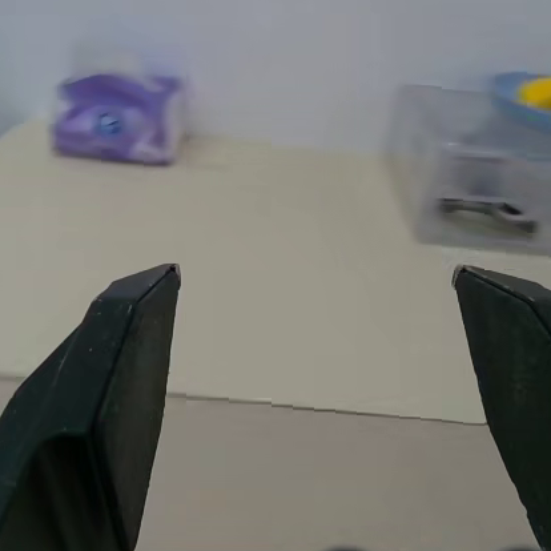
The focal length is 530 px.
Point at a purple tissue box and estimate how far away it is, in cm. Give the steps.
Position in the image: (125, 119)
Edges: (59, 116), (183, 121)
Size in pixels = √((183 - 59)² + (121 - 116)²) = 124 px
Real size ≈ 13.5 cm
Distance from the camera = focal length × real size / size in pixels = 530 × 13.5 / 124 = 57.7 cm
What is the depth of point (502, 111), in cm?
51.2
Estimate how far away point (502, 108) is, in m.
0.511
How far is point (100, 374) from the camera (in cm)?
6.5
